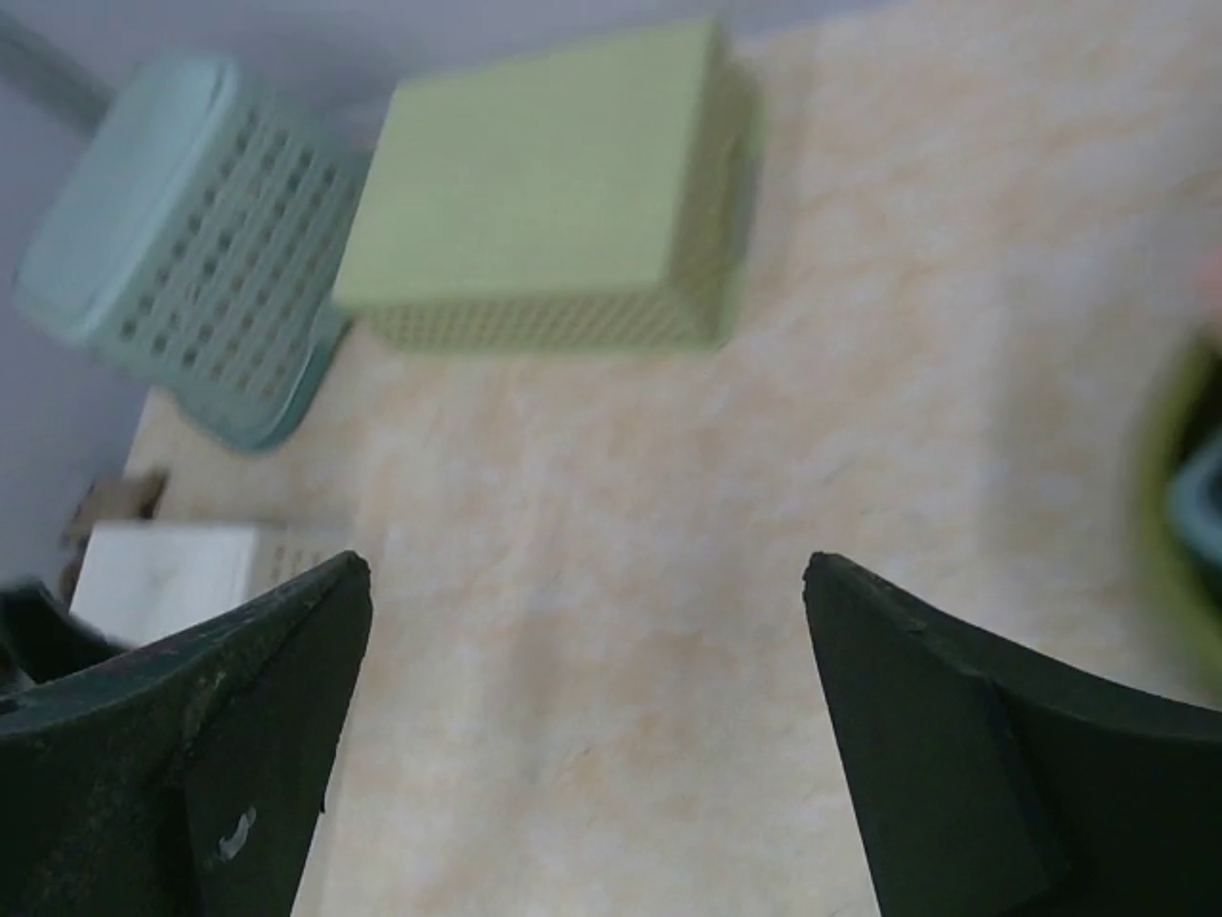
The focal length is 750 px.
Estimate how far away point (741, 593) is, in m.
0.43
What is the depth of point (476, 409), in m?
0.56
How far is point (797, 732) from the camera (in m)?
0.40
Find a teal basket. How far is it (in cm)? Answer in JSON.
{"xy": [184, 253], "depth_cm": 52.9}
